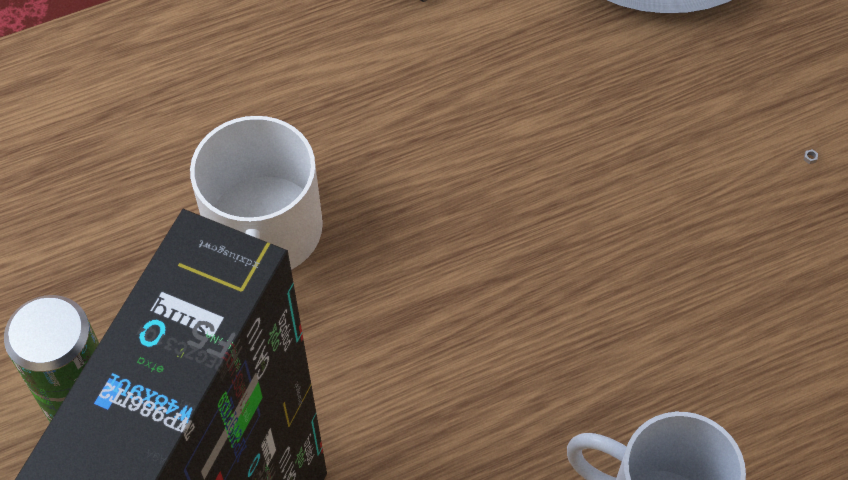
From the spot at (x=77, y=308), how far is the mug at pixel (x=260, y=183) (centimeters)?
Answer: approximately 23.4 centimetres
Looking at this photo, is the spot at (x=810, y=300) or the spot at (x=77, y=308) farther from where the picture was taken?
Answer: the spot at (x=810, y=300)
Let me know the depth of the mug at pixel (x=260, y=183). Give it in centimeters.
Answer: approximately 108.9 centimetres
